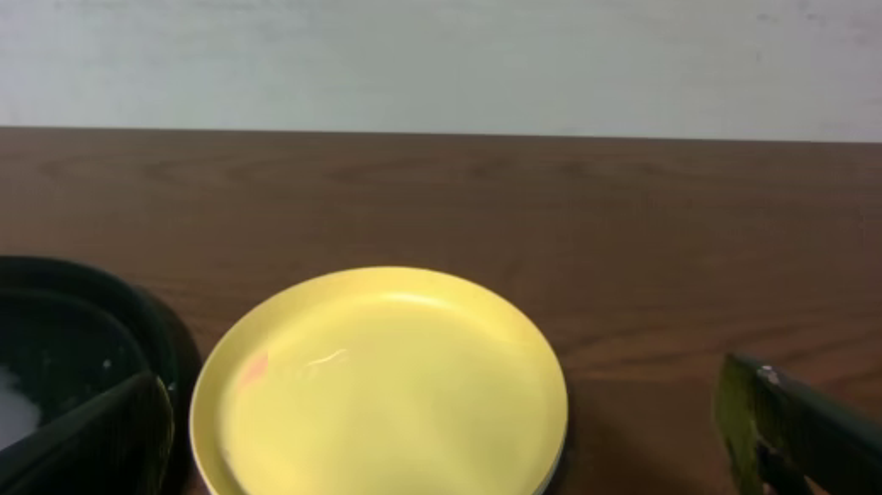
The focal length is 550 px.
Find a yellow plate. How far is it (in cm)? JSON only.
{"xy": [380, 407], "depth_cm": 29.5}
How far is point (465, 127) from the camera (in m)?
0.623
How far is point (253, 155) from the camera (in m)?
0.591
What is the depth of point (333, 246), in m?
0.441
